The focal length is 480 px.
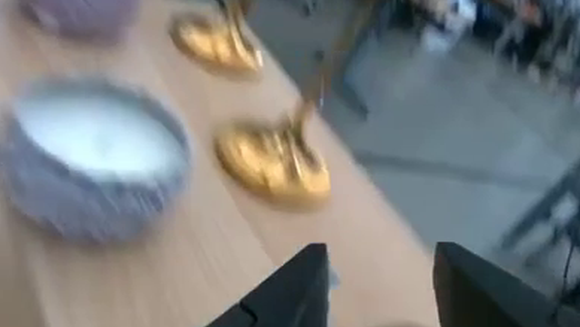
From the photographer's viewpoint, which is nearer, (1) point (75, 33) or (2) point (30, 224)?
(2) point (30, 224)

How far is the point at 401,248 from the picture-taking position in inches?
10.26

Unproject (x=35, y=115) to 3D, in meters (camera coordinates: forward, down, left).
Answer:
(0.166, -0.015, 0.083)

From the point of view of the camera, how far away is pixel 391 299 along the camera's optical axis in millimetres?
224

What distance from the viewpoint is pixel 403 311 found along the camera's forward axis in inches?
8.70

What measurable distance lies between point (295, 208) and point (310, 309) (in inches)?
6.63

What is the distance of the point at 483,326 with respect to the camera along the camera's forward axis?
2.96 inches

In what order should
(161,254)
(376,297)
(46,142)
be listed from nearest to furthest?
(46,142), (161,254), (376,297)

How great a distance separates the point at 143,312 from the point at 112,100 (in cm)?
8.1

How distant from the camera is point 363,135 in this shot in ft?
9.114

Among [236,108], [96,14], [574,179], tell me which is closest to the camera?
[96,14]

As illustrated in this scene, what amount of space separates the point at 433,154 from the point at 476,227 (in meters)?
0.608

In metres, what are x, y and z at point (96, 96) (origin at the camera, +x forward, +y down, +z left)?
(0.188, -0.025, 0.072)

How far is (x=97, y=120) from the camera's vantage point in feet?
0.593

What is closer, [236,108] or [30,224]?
[30,224]

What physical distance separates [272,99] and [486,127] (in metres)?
3.982

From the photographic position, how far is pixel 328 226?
0.808 ft

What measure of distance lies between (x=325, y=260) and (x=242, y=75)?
9.84 inches

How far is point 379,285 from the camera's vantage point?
228mm

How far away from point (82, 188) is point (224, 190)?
82 millimetres

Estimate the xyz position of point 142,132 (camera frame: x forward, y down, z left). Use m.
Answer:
(0.186, -0.012, 0.055)

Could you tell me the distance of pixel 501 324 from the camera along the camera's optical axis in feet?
0.226

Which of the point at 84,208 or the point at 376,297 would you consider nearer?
the point at 84,208
